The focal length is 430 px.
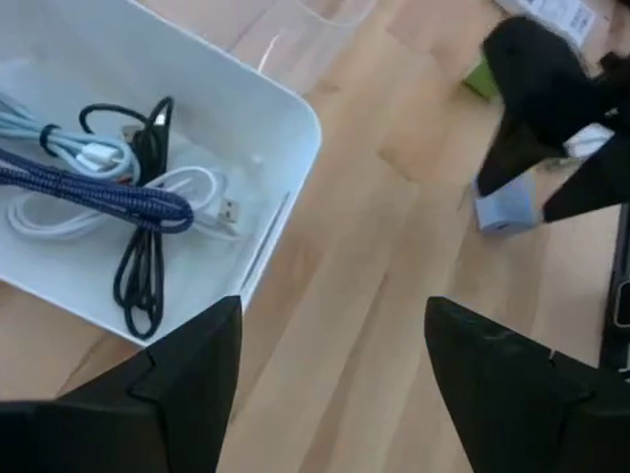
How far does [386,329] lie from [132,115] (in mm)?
203

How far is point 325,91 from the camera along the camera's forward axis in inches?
12.91

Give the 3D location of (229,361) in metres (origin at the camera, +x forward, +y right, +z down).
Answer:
(0.089, -0.018, 0.026)

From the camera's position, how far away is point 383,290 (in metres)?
0.290

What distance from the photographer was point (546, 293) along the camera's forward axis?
344 millimetres

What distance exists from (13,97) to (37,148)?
0.118 feet

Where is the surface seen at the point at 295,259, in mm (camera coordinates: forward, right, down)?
(273, -13, 15)

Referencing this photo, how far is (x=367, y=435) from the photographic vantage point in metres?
0.253

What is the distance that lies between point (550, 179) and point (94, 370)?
0.389 metres

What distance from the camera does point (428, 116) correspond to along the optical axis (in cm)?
36.0

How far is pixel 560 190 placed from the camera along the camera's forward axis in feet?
1.054

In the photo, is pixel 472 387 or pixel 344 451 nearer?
pixel 472 387

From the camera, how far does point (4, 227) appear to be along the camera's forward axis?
0.701ft

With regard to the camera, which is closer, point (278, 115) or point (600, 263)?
point (278, 115)

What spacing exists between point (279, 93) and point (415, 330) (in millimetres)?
176

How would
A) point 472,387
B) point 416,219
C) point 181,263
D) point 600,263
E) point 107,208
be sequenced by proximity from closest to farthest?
1. point 472,387
2. point 107,208
3. point 181,263
4. point 416,219
5. point 600,263

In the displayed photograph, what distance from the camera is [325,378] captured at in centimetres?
25.4

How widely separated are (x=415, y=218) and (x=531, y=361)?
0.254 m

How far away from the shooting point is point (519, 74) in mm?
217

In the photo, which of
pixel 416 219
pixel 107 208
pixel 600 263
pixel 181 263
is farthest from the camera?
pixel 600 263

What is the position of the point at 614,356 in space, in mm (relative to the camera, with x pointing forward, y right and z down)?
(338, 233, 93)

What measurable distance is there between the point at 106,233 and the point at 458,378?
8.15 inches

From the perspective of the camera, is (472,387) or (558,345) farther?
(558,345)
